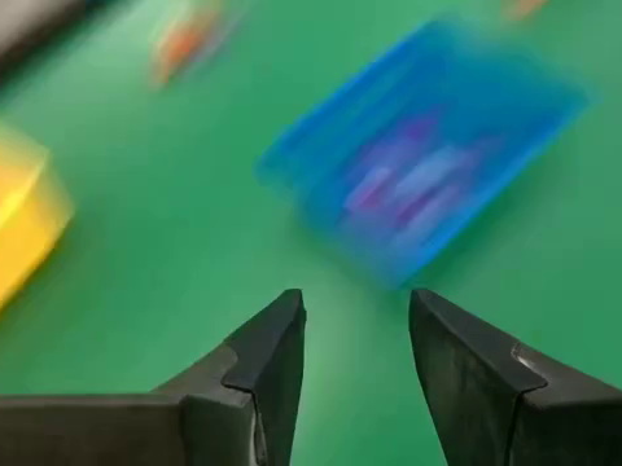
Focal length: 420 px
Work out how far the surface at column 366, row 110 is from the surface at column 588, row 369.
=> Roughly 20.9 centimetres.
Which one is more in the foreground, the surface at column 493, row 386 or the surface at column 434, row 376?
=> Looks like the surface at column 493, row 386.
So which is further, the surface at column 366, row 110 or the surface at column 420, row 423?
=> The surface at column 366, row 110 is more distant.
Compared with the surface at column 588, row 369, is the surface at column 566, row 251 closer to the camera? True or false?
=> False
